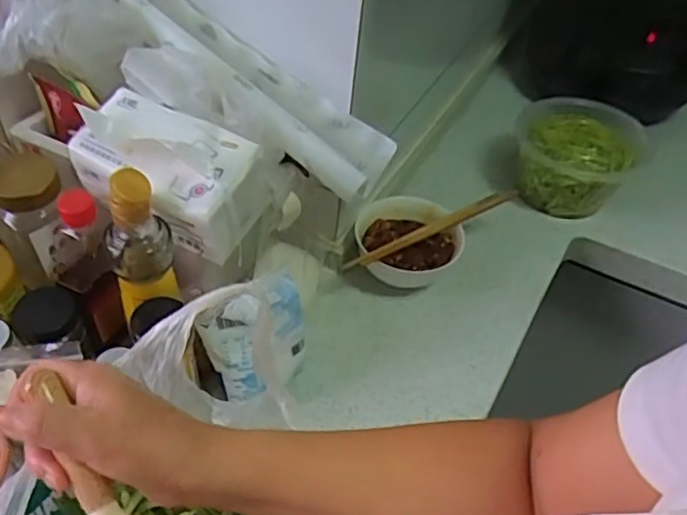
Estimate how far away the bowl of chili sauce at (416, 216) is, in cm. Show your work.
Endpoints: (355, 241), (465, 241)
Real size ≈ 13.3 cm
Apparent size = 465 − 355 = 110 px
Focal length ≈ 630 px
Distance = focal length × real size / apparent size = 630 × 13.3 / 110 = 76.2 cm
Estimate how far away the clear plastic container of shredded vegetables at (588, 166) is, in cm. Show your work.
Endpoints: (516, 153), (644, 153)
Real size ≈ 17.4 cm
Apparent size = 644 − 516 = 128 px
Distance = focal length × real size / apparent size = 630 × 17.4 / 128 = 85.6 cm
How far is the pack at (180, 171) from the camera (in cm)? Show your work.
Endpoints: (82, 109), (273, 199)
Real size ≈ 19.3 cm
Apparent size = √((273 − 82)² + (199 − 109)²) = 211 px
Distance = focal length × real size / apparent size = 630 × 19.3 / 211 = 57.6 cm
